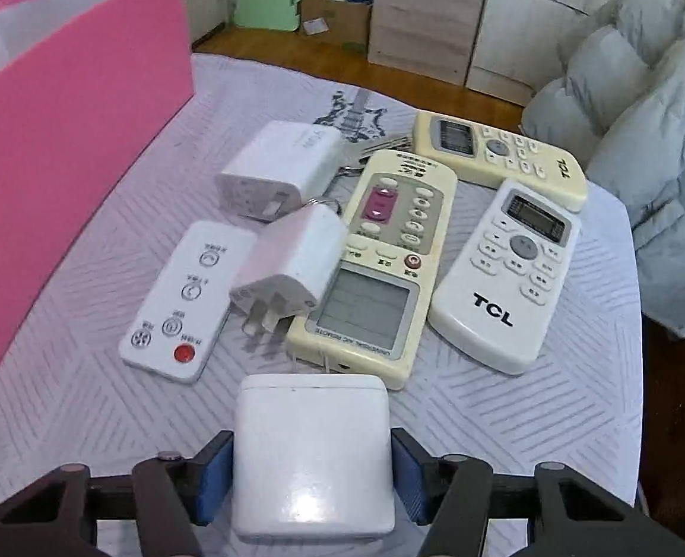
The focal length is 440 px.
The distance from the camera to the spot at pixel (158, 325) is 18.0 cm.
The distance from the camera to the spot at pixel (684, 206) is 54.6 cm.
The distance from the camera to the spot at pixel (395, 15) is 163.0 cm.
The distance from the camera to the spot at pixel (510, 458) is 15.9 cm.
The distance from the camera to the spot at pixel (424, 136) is 26.2 cm.
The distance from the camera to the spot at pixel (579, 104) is 72.4 cm.
